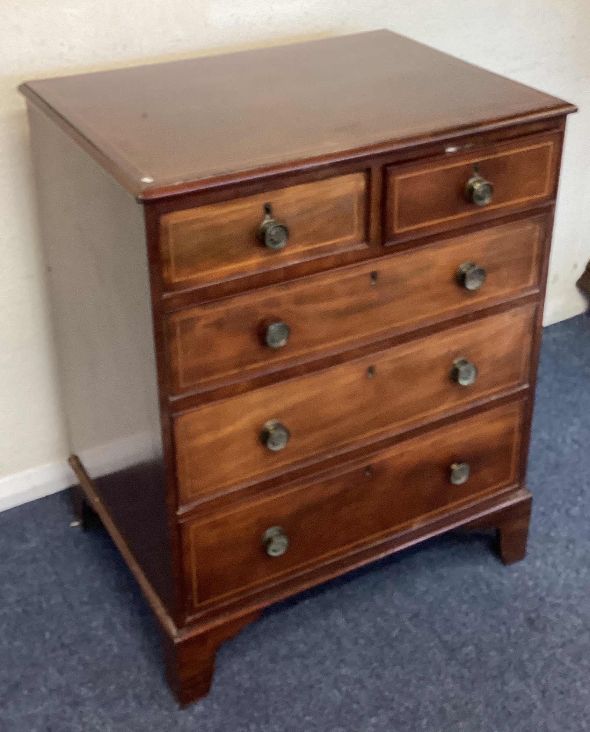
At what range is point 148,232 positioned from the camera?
3.59 feet

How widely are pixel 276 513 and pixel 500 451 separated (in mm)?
461

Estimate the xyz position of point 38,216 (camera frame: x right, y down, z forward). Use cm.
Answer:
(-47, -27, 164)

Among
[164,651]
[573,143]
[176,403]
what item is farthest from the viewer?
[573,143]

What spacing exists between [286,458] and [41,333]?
65 cm

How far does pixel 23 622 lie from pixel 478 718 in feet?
2.72

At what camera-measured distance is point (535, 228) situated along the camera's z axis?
4.68 ft

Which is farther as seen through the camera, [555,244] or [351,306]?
[555,244]

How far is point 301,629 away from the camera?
164 centimetres

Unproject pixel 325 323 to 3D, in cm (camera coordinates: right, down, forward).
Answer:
(4, -6, 131)

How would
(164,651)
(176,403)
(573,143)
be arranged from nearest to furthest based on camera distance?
(176,403)
(164,651)
(573,143)

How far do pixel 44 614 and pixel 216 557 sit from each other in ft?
1.50

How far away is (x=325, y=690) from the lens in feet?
5.01

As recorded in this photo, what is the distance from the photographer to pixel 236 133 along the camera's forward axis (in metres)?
1.23

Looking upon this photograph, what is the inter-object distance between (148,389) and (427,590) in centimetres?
75

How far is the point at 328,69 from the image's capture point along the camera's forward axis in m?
1.48

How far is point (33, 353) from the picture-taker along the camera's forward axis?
1.79 m

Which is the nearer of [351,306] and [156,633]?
[351,306]

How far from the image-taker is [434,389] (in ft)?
4.90

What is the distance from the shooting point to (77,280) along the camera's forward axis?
4.80 feet

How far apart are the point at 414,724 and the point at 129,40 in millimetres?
1264

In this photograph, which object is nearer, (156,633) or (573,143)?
(156,633)

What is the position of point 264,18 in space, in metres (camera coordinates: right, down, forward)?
(-0.06, -0.65, 1.69)
